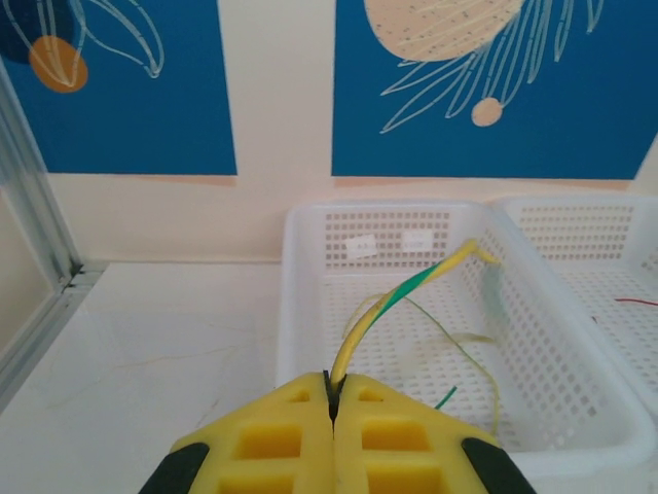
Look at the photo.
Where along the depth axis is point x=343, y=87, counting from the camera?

approximately 472 mm

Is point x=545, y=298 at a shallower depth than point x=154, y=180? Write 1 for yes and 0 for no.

1

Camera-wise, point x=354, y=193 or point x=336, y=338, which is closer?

point x=336, y=338

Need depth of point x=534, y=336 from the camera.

approximately 391 mm

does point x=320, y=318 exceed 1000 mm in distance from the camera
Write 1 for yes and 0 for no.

0

